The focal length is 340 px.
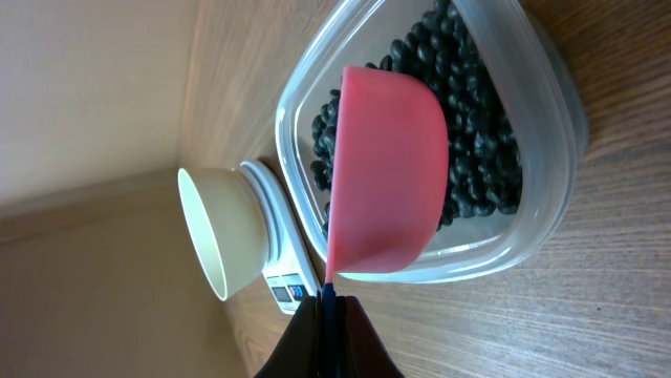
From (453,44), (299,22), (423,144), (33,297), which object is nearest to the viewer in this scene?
(423,144)

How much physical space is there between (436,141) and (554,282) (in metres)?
0.127

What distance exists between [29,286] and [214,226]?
938mm

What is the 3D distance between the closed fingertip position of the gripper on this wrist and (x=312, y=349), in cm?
3.0

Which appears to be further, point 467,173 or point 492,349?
point 492,349

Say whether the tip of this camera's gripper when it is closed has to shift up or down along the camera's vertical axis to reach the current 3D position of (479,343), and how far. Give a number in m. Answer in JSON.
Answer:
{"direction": "down", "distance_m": 0.068}

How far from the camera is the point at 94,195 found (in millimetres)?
1040

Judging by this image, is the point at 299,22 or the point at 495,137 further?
the point at 299,22

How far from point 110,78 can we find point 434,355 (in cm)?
65.8

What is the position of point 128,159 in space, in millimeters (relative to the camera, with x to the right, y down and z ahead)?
(-579, -82, 961)

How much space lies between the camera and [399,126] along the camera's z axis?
3.68 inches

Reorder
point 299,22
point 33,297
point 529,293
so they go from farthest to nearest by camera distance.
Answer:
point 33,297
point 299,22
point 529,293

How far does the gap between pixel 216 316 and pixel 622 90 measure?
1181 millimetres

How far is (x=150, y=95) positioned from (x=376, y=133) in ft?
2.418

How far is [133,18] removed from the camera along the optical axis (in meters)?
0.487

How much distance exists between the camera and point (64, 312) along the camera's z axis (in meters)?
0.936

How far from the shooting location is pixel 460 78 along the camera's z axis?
143 mm

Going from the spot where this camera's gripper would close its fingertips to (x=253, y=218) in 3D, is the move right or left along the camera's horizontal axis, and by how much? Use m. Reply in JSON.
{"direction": "left", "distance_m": 0.087}

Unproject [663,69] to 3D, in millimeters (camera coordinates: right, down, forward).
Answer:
(115, -41, 118)

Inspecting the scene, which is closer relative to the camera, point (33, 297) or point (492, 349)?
point (492, 349)

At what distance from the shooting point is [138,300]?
3.340 ft

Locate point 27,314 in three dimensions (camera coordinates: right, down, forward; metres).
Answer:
(-0.816, 0.338, 0.904)

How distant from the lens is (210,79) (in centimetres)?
55.5

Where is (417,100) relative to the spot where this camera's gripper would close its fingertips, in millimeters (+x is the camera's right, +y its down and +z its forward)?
(25, -60, 4)

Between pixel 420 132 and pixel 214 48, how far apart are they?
0.489 metres

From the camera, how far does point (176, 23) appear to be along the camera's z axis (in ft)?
1.731

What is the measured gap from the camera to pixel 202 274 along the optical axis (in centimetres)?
111.5
